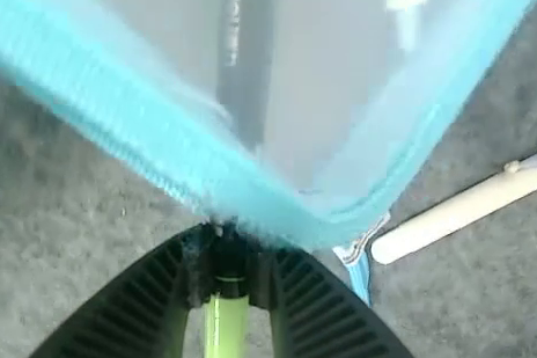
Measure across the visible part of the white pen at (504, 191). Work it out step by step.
True size: about 1.3 cm
Opposite edges: (495, 173), (510, 203)
Size in the image = sqrt((510 - 495)^2 + (203 - 173)^2) = 34 px
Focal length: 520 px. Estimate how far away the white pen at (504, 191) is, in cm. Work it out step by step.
Distance = focal length * true size / size in the image = 520 * 1.3 / 34 = 19.9 cm
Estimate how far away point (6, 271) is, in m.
0.230
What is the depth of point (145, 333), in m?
0.092
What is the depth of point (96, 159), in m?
0.208
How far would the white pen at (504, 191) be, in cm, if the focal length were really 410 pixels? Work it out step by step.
Distance = focal length * true size / size in the image = 410 * 1.3 / 34 = 15.7 cm
